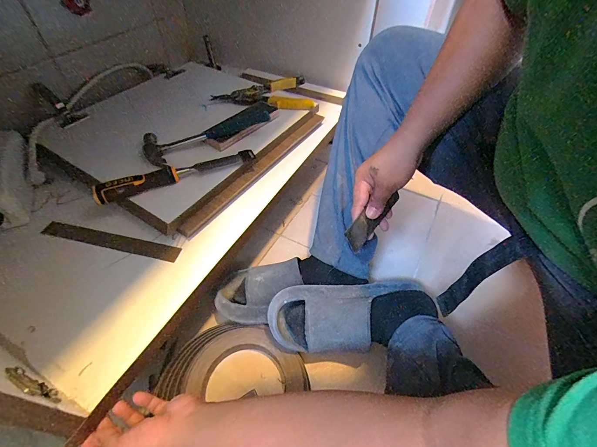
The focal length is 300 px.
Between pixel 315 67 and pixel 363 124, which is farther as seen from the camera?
pixel 315 67

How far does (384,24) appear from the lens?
2.127ft

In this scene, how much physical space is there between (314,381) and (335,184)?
331 mm

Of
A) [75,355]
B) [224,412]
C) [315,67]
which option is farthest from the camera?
[315,67]

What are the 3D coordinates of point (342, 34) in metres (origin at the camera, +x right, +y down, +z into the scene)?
(0.105, -0.452, 0.713)

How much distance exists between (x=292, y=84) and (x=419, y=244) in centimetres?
49.0

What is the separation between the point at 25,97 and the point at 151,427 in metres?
0.637

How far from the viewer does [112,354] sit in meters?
0.374

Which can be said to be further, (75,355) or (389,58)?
(389,58)

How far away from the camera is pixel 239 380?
0.482 meters

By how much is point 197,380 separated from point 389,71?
56.2 centimetres

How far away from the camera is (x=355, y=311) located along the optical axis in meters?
0.442

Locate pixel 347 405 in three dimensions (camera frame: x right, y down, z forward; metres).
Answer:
(0.041, 0.152, 0.249)

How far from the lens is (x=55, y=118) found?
0.611 m

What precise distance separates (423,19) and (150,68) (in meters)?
0.616

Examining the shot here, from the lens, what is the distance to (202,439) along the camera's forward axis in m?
0.277

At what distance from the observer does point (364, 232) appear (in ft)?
1.478

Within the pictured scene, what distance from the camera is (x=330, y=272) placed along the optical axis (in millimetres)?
504

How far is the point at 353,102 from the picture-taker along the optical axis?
50.0 cm

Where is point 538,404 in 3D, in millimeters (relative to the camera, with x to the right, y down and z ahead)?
(122, 92, 152)

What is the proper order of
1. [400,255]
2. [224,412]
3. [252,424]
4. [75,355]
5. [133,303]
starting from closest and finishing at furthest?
[252,424] < [224,412] < [75,355] < [133,303] < [400,255]

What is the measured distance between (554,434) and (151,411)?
0.413m
